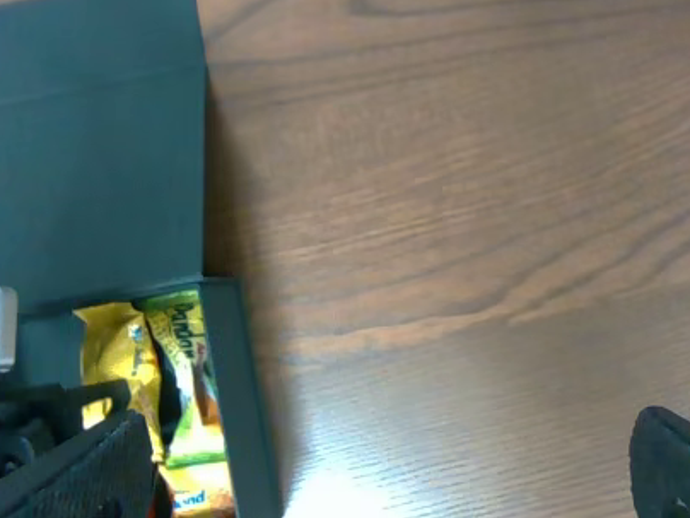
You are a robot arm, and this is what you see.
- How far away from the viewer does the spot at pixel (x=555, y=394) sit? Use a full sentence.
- In camera coordinates, the spot at pixel (x=555, y=394) has a depth of 39.3 centimetres.
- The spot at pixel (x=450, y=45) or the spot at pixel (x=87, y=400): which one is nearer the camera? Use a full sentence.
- Out of the spot at pixel (x=450, y=45) and the spot at pixel (x=87, y=400), closest to the camera is the spot at pixel (x=87, y=400).
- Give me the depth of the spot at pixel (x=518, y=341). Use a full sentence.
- The spot at pixel (x=518, y=341) lies at roughly 39.6 centimetres from the camera.
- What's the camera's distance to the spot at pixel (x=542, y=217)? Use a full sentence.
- Seen from the camera, the spot at pixel (x=542, y=217) lies at a depth of 39.6 centimetres.
